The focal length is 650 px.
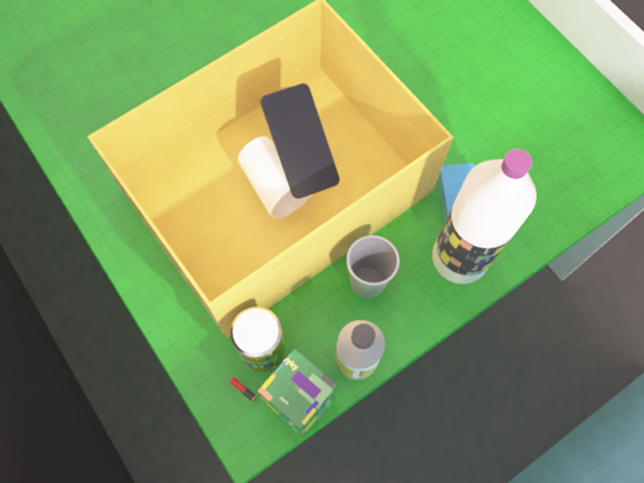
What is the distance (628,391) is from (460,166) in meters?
0.803

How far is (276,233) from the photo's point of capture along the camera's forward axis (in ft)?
3.354

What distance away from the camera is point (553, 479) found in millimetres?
1199

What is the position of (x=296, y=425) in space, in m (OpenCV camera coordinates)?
(-0.031, 0.224, 0.798)

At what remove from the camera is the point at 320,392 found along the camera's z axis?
0.812m

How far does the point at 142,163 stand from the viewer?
40.08 inches

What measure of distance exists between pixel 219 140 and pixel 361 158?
9.34 inches

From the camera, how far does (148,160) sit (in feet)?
3.355

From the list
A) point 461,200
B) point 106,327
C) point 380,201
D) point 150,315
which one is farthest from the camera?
point 106,327

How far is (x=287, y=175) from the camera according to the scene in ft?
3.100

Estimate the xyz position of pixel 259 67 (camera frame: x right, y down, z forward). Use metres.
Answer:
(-0.097, -0.270, 1.015)

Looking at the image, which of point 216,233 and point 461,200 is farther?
point 216,233

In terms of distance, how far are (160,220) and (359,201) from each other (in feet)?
1.141

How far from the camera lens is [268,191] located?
97.0 cm

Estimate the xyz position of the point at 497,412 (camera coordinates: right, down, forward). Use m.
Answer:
(0.412, 0.403, 1.539)

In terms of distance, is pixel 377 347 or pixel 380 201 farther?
pixel 380 201

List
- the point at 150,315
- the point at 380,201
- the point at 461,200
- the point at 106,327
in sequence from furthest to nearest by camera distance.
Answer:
the point at 106,327
the point at 150,315
the point at 380,201
the point at 461,200

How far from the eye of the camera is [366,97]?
104.7 cm

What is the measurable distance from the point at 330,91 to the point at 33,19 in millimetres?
552

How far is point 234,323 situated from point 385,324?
0.244 m

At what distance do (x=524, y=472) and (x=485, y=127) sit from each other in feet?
2.654

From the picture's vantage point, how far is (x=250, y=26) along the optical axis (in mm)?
1170
